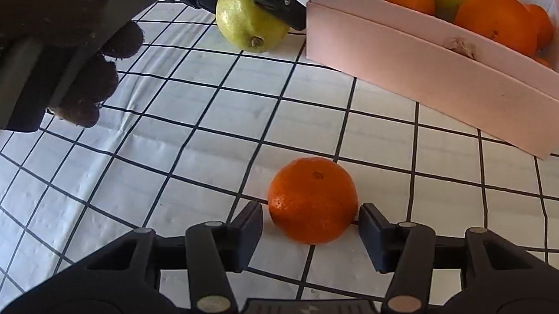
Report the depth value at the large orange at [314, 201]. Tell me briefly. The large orange at [314, 201] sits about 12.3 cm away.
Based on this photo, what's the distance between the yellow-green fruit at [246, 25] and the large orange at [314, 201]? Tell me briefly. approx 15.2 cm
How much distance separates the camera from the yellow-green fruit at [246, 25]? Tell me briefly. The yellow-green fruit at [246, 25] sits about 22.4 cm away.
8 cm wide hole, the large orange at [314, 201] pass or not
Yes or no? yes
